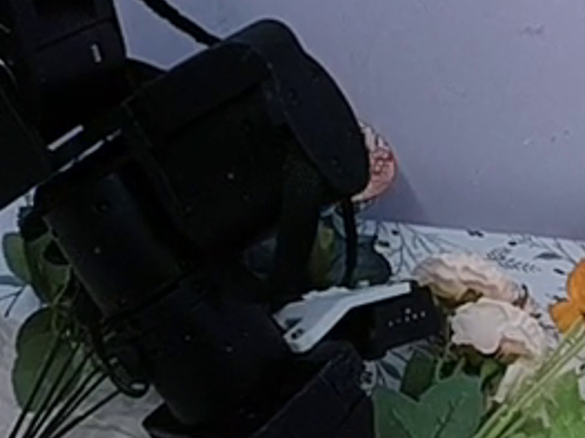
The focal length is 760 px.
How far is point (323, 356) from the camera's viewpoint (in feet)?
0.967

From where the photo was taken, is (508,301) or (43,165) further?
(508,301)

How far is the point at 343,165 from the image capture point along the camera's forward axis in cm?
26.0

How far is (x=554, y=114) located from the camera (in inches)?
27.11

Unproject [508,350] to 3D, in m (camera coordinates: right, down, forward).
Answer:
(0.126, 0.079, 0.432)

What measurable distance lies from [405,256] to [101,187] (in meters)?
0.370

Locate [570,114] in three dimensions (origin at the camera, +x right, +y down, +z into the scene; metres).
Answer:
(0.267, -0.099, 0.691)

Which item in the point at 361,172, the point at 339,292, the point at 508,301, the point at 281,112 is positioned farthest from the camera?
the point at 508,301

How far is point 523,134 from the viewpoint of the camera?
69.5cm

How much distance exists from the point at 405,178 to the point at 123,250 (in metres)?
0.461

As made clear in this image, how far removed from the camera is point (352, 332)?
344 millimetres

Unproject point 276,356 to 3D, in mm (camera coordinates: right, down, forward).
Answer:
(-7, 54, 298)

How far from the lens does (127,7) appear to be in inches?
22.97

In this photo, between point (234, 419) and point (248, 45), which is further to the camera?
point (234, 419)

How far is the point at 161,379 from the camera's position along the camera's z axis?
0.291m

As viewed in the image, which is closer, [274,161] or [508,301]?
[274,161]

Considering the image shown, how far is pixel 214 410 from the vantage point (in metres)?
0.290

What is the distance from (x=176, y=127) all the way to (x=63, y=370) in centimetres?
17.5

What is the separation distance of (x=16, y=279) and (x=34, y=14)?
0.257 m

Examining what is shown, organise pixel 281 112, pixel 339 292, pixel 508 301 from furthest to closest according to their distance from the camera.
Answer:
1. pixel 508 301
2. pixel 339 292
3. pixel 281 112

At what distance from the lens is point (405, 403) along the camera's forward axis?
15.35 inches

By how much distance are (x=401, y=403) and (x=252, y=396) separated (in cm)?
12.6

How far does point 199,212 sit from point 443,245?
0.399m
